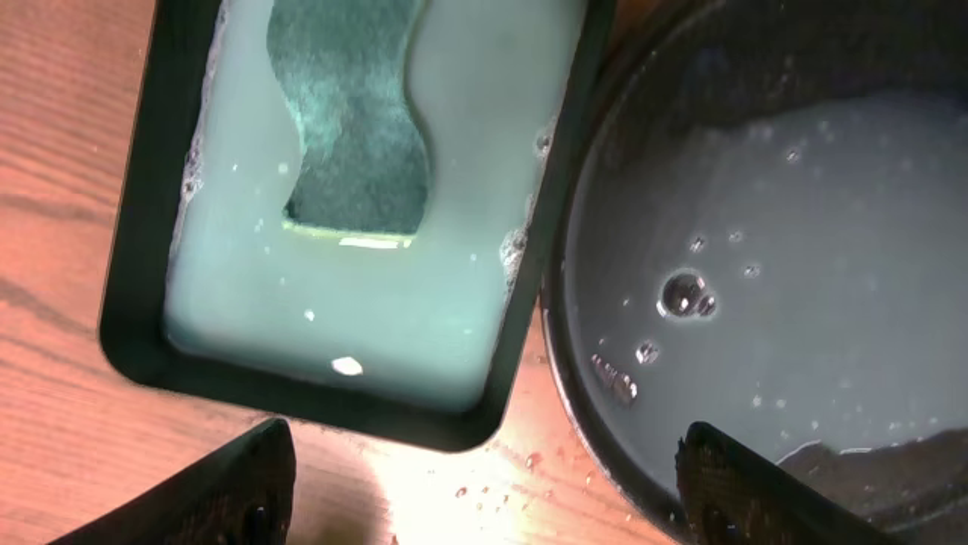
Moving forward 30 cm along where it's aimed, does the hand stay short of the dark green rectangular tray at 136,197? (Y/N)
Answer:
N
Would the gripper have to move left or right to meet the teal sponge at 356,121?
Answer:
left
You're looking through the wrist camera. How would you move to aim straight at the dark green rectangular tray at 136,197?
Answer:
left: 15.7 cm, up: 0.7 cm
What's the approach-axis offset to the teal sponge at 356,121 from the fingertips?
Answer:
roughly 16.0 cm
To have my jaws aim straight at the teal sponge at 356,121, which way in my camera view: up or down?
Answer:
up
